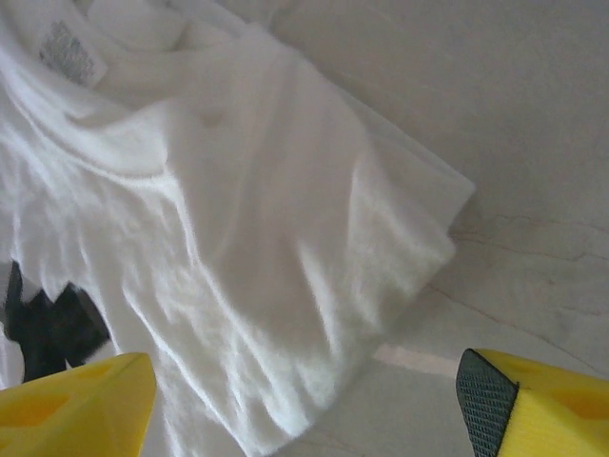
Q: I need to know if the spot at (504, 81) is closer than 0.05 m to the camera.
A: No
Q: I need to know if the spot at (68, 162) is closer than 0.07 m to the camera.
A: No
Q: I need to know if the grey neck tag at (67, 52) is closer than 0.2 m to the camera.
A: Yes
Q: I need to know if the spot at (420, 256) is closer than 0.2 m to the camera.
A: Yes
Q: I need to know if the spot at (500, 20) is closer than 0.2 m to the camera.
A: Yes
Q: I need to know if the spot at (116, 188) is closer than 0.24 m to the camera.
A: Yes
